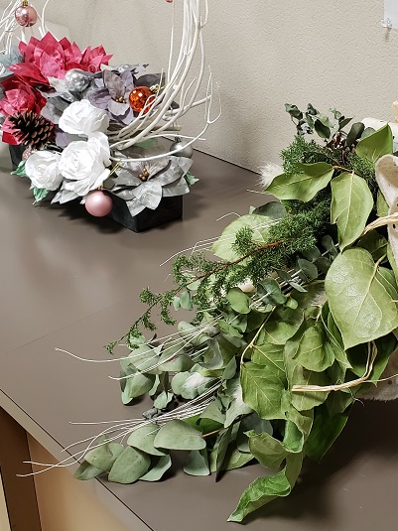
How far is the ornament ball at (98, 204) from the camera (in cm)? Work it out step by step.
Opposite edges: (83, 203), (113, 203)
Physical size ≈ 3.2 cm
Apparent size = 113 − 83 = 30 px
Focal length ≈ 710 px
Depth = focal length × physical size ÷ apparent size = 710 × 3.2 ÷ 30 = 75.7 cm
